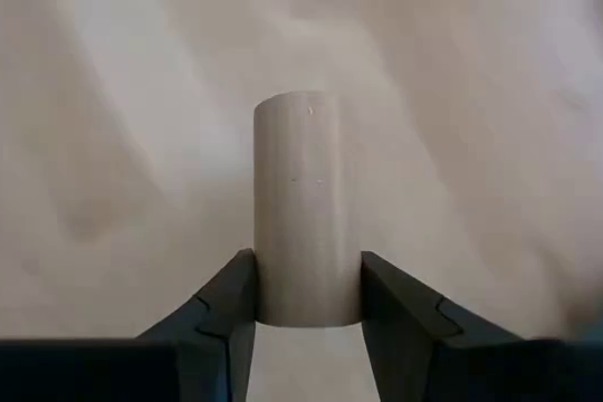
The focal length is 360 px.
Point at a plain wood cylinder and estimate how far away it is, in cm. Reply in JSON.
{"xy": [307, 250], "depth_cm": 9.3}
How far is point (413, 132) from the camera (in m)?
0.200
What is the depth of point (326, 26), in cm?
19.3
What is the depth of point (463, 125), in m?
0.204
